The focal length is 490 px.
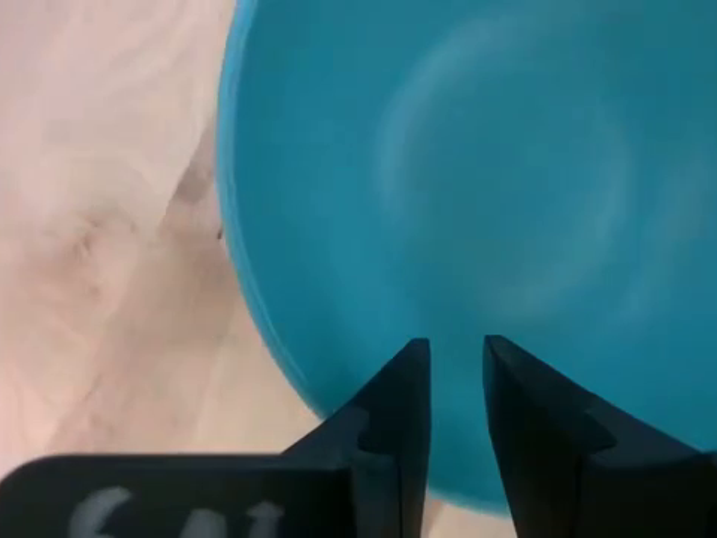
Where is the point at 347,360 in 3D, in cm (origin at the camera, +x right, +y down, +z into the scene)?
(-0.3, 2.3, 12.2)

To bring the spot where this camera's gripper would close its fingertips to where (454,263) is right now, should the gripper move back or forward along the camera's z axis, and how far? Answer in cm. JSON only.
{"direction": "forward", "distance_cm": 3.7}

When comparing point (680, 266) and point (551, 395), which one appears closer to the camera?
point (551, 395)

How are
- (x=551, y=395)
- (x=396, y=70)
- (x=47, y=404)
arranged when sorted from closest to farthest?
(x=551, y=395) < (x=396, y=70) < (x=47, y=404)

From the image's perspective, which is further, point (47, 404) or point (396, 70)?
point (47, 404)

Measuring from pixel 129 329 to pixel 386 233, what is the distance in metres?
0.09

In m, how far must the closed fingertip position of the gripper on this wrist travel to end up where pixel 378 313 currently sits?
0.03

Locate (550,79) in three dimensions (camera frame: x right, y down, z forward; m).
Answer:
(0.056, -0.056, 0.137)

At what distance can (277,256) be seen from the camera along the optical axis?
4.48 inches

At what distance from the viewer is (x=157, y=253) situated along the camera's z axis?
15.6 centimetres

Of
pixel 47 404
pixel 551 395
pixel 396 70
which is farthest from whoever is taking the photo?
pixel 47 404

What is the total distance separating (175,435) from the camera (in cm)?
16.5

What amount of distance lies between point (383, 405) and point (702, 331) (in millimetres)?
112

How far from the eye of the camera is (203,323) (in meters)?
0.16

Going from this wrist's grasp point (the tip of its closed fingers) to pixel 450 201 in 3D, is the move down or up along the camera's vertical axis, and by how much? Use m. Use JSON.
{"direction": "up", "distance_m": 0.041}

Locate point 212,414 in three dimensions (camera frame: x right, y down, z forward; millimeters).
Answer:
(-48, 48, 165)

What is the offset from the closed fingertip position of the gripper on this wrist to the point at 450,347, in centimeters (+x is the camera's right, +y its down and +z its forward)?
(0.5, 0.3, 3.1)

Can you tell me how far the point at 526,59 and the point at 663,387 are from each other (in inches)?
4.03

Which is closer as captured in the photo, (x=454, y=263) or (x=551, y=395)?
(x=551, y=395)

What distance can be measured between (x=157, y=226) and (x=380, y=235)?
69 millimetres

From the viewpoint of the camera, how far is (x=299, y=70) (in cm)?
11.3

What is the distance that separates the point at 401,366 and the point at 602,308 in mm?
90

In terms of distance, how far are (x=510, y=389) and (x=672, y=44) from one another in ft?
0.37

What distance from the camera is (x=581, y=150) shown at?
14.2cm

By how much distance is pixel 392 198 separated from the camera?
13.9cm

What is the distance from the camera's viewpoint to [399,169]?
0.14 metres

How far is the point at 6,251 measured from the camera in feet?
0.50
